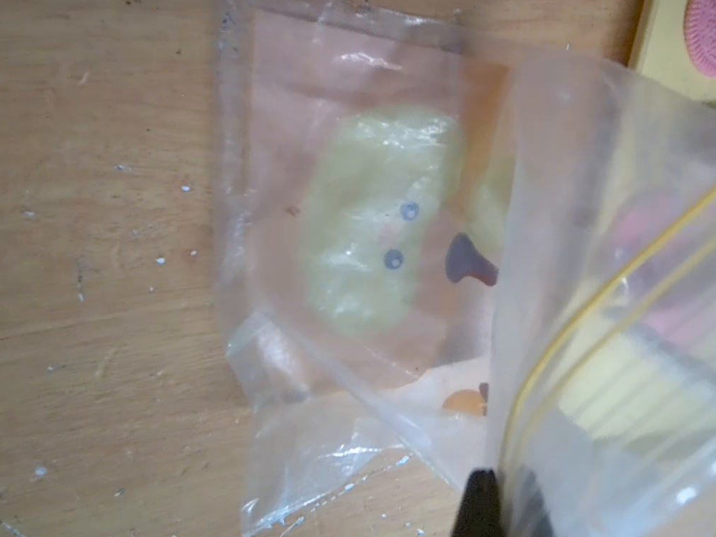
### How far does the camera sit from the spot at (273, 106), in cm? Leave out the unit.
16.5

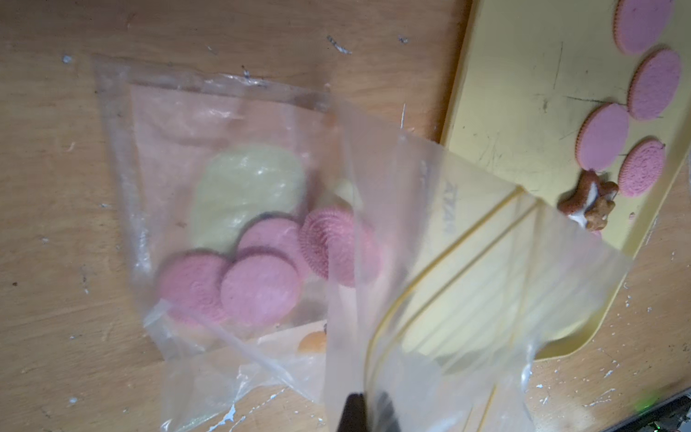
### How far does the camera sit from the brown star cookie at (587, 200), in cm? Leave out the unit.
23.0

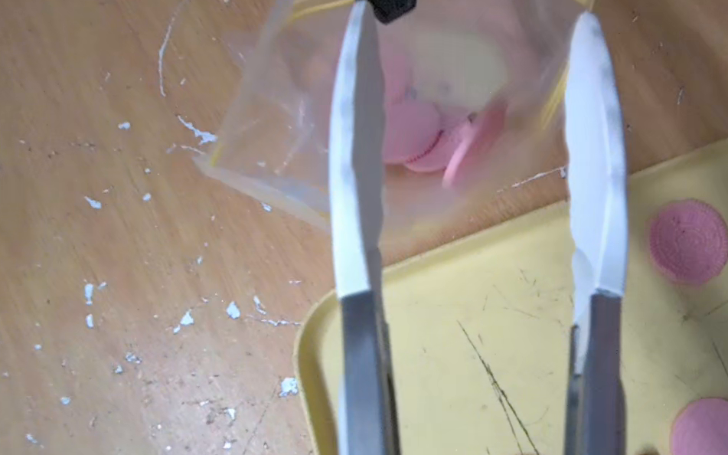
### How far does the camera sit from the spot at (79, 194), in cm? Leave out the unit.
34.2

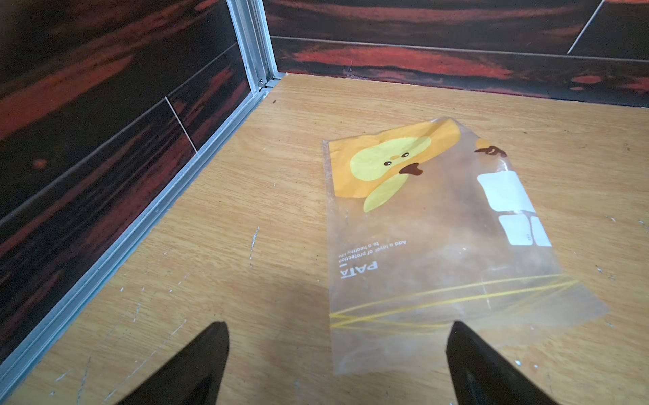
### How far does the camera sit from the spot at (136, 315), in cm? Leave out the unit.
16.7

